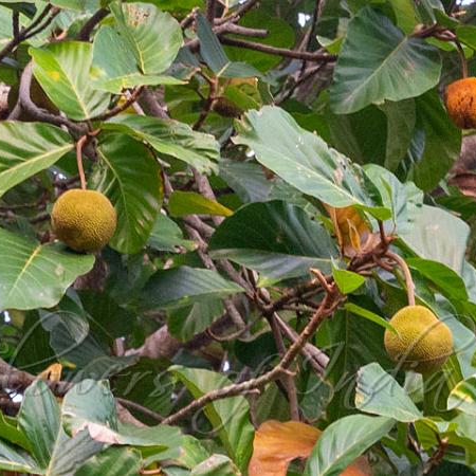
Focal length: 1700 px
3D distance between the orange ripe fruit @ (x=469, y=103) and the yellow-green fruit @ (x=418, y=340): 2 feet
estimated depth of the large green leaf @ (x=303, y=159): 6 feet
the orange ripe fruit @ (x=469, y=103) depth from viewpoint: 7 feet
estimated depth of the small twig @ (x=267, y=376): 5 feet
